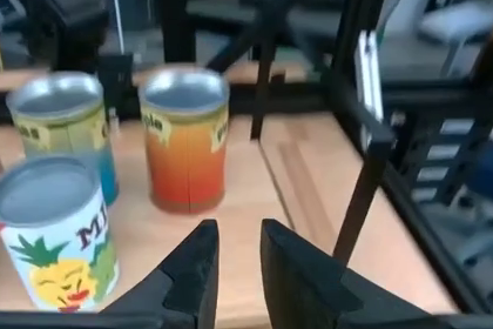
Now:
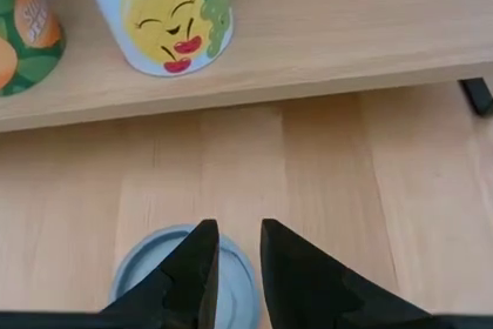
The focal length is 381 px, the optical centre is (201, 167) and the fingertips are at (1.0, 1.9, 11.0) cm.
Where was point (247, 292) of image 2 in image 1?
out of view
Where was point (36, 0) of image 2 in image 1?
out of view
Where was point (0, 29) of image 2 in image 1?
out of view
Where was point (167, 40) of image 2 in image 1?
[61, 293]
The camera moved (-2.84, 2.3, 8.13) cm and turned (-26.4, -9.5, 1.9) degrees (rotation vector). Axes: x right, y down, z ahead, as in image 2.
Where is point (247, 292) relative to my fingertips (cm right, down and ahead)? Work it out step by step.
Same point in image 1: out of view, so can't triangulate
Depth by eye ≈ 16.3 cm
Right of the camera = (x - centre x) * depth / focal length = (247 - 201) * 16.3 / 381 = 2.0 cm
Down from the camera = (y - centre y) * depth / focal length = (292 - 167) * 16.3 / 381 = 5.3 cm
Offset = (right, down, depth) - fingertips = (2.0, 5.3, 16.3) - (1.0, 1.9, 11.0) = (1.0, 3.4, 5.3) cm
Would closing now pinch that exact spot? no
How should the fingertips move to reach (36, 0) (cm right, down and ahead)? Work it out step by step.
Same point in image 1: out of view, so can't triangulate
Depth by eye ≈ 18.9 cm
Right of the camera ≈ -8.3 cm
Down from the camera ≈ -8.4 cm
Offset = (right, down, depth) - fingertips = (-8.3, -8.4, 18.9) - (1.0, 1.9, 11.0) = (-9.3, -10.3, 7.9) cm
Would closing now pinch that exact spot? no
